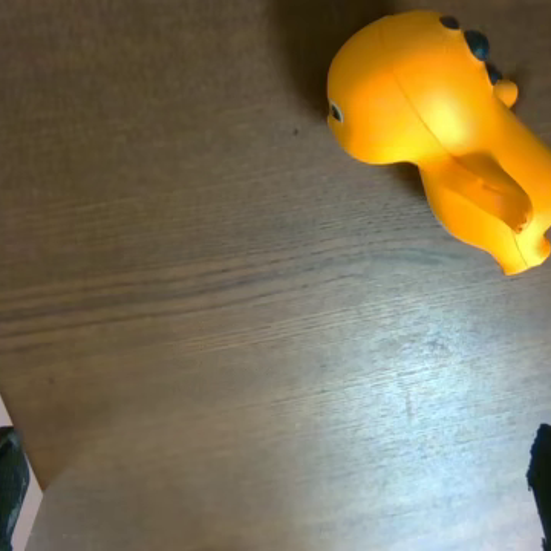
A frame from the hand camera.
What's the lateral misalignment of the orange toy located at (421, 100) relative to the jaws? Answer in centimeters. 6.1 cm to the right.
